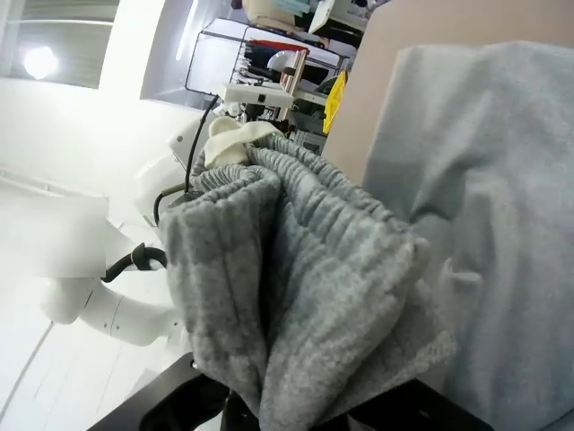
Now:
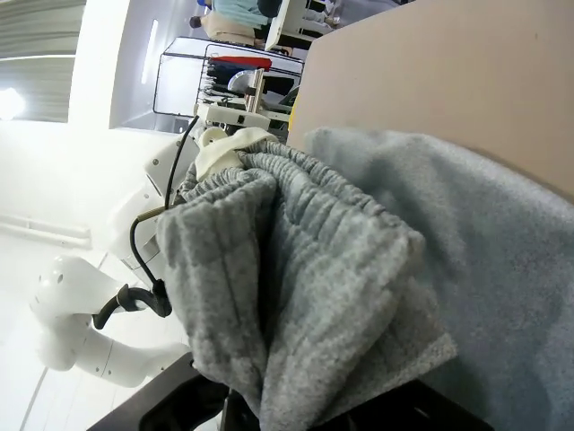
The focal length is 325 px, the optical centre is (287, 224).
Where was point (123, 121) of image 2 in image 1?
[154, 94]
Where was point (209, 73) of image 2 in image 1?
[246, 54]
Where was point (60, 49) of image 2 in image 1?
[98, 16]
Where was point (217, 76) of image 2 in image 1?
[253, 59]
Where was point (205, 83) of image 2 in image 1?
[241, 65]
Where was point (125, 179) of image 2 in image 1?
[149, 151]
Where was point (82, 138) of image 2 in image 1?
[111, 106]
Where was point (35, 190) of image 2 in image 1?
[57, 153]
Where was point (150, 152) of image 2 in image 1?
[175, 128]
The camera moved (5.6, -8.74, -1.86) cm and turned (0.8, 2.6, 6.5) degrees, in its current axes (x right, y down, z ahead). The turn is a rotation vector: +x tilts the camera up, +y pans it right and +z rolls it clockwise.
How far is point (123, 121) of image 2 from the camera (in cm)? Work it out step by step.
Same point in image 1: (154, 94)
Lens distortion: too large to triangulate
Depth ≈ 391.2 cm
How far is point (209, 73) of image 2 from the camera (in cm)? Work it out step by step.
Same point in image 1: (246, 54)
Lens distortion: too large to triangulate
Depth ≈ 368.8 cm
